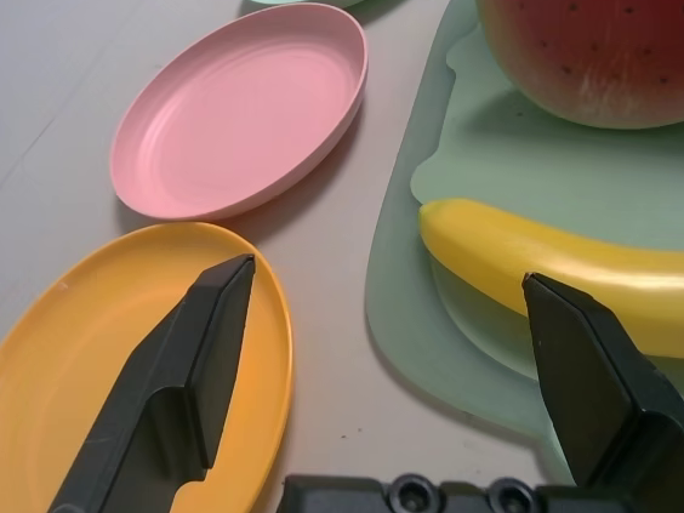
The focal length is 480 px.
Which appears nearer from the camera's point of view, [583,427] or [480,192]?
[583,427]

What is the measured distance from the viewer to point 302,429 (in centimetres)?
20.2

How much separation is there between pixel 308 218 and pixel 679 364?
18.0cm

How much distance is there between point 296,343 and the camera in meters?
0.23

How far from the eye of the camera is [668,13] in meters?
0.17

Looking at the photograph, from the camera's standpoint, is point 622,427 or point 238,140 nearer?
point 622,427

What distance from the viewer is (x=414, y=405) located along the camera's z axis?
0.621 ft

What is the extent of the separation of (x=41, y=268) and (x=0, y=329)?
4.6cm

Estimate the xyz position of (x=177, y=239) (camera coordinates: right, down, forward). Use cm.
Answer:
(-9.1, -1.0, 26.5)

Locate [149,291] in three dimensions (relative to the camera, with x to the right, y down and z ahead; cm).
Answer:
(-10.8, 2.0, 26.9)

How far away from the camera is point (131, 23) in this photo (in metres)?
0.49

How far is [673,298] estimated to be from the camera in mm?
140

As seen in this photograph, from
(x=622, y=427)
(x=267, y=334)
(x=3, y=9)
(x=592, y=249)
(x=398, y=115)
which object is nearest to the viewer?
(x=622, y=427)

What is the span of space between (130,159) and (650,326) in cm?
31.7

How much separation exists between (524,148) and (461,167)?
0.03 meters

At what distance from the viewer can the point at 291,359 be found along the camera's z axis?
19.8cm

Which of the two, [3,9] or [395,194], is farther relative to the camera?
[3,9]

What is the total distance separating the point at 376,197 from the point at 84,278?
0.17 meters

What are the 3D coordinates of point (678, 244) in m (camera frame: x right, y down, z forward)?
(0.131, -0.005, 0.182)

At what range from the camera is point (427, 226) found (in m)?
0.20

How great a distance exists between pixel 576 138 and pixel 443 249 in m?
0.10

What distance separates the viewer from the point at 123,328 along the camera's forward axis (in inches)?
10.40

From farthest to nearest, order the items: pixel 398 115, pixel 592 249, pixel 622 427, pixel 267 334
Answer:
pixel 398 115 → pixel 267 334 → pixel 592 249 → pixel 622 427
